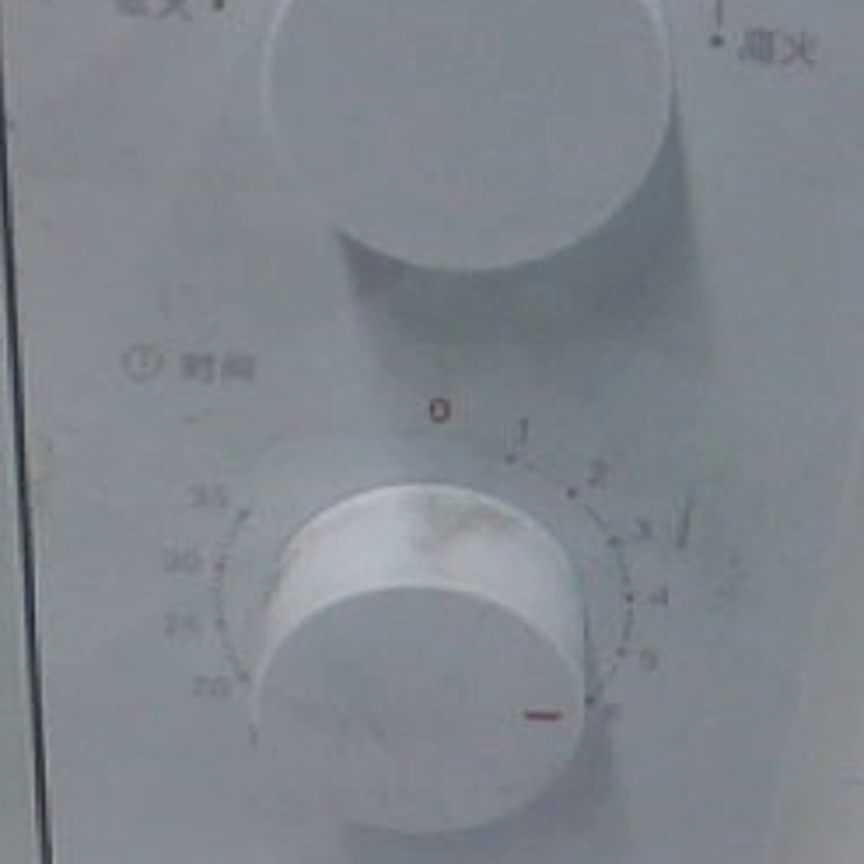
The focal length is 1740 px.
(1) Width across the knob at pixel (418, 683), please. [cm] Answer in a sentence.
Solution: That'd be about 3.5 cm.
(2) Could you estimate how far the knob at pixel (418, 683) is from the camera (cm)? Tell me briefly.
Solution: Roughly 18.9 cm from the viewpoint.
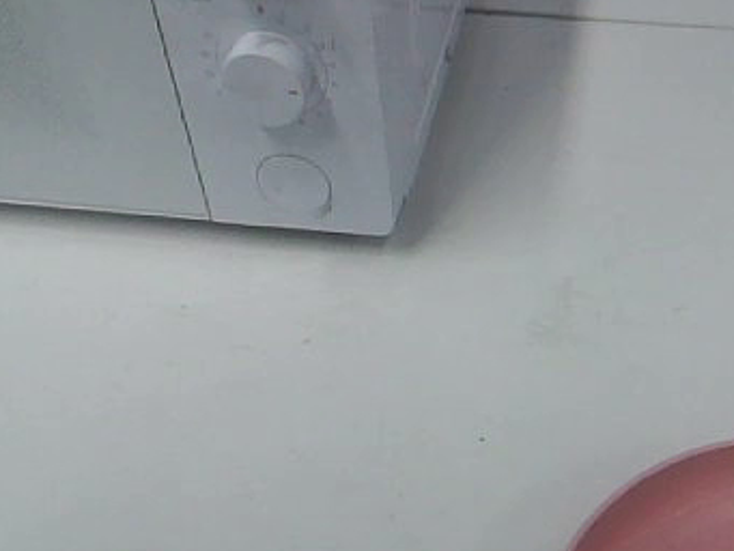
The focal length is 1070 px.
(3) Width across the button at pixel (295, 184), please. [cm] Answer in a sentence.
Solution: That'd be about 3.5 cm.
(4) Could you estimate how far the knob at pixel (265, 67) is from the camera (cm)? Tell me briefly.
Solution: Roughly 44.9 cm from the viewpoint.
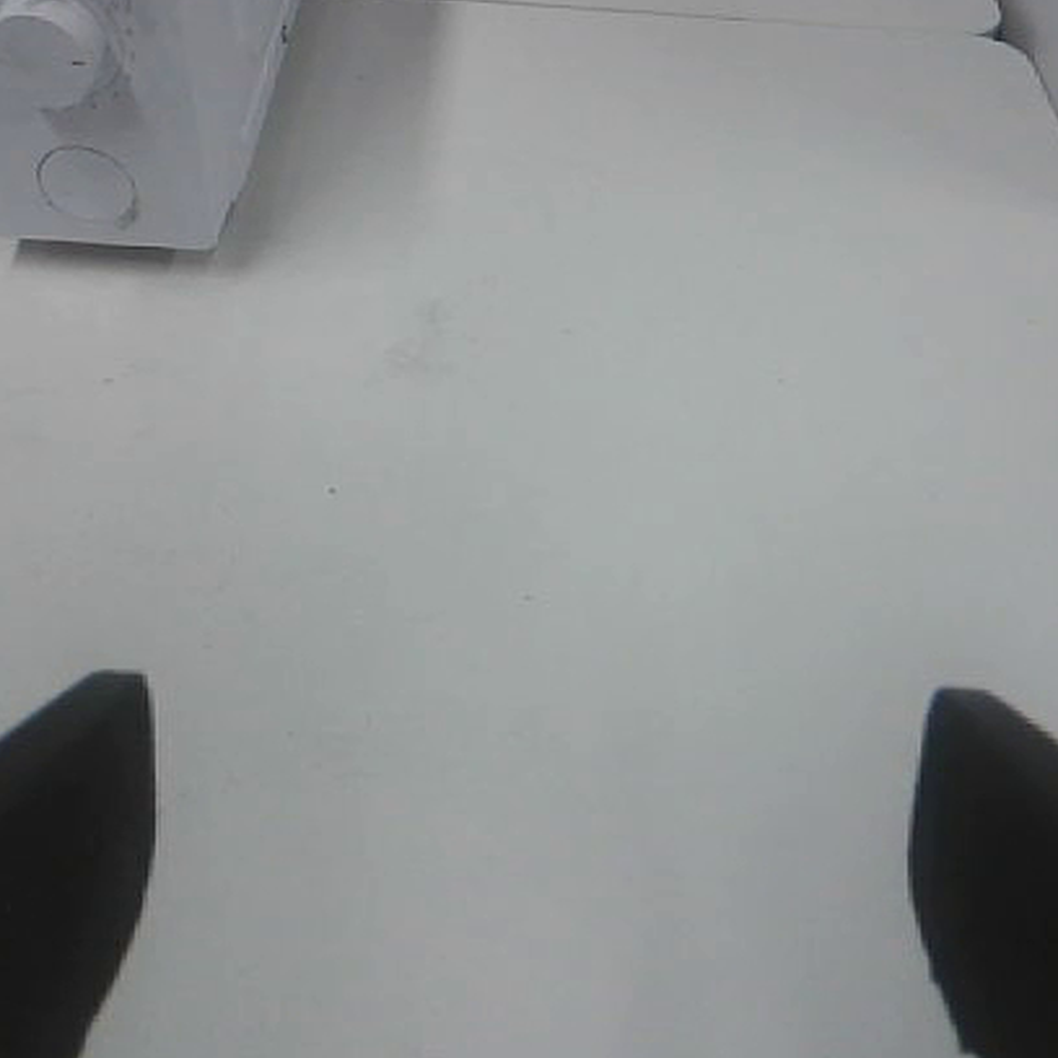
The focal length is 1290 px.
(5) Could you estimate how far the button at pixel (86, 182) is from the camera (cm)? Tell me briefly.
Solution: Roughly 49.7 cm from the viewpoint.
